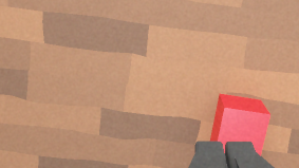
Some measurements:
What's the depth to the block in centimeters? Number only. Answer: 31.7
Which direction and how far sideways to align the fingertips with the block in centimeters? Answer: right: 2.9
